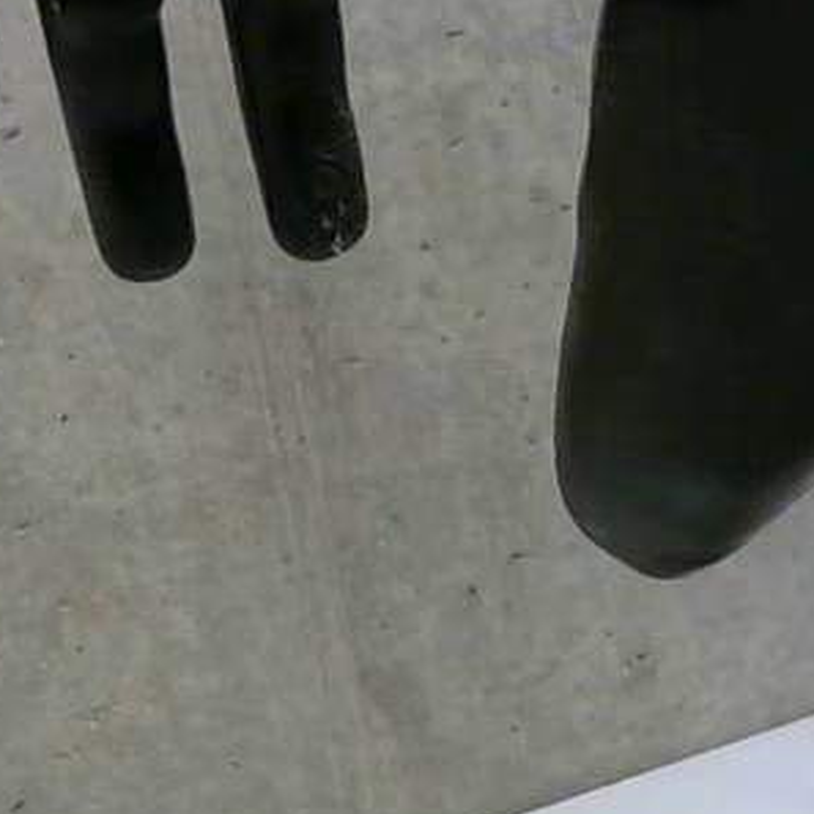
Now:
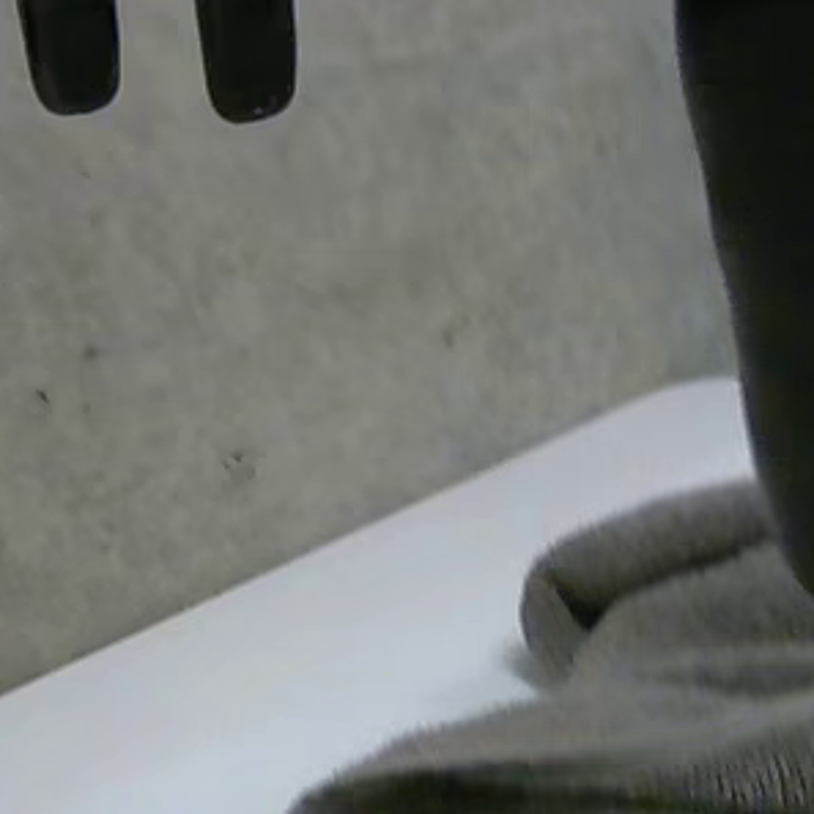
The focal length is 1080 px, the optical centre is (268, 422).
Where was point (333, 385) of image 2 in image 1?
[737, 594]
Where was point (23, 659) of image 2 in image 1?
out of view
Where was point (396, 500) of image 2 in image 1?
[792, 709]
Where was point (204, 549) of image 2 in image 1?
[601, 739]
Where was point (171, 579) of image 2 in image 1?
[569, 764]
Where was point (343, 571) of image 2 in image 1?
[737, 782]
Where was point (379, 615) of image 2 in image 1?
out of view
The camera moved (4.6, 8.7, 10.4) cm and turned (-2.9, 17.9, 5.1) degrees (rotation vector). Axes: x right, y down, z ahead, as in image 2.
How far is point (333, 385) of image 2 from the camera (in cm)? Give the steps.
Same point in image 1: (737, 594)
Lens distortion: small
Without the rotation = (737, 594) rotated by (2.9, -17.9, -5.1) degrees = (382, 502)
Shift in y = 502 - 385 = 117 px
Pixels from centre = 502 - 422 = 80 px
Depth = (focal length * move down - pixels from centre * move ahead) / shift = (1080 * 8.7 - 80 * 10.4) / 117 = (9396 - 832) / 117 = 8564 / 117 = 73.2 cm
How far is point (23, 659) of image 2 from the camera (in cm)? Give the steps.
Same point in image 1: out of view, so can't triangulate
Depth: about 60.8 cm
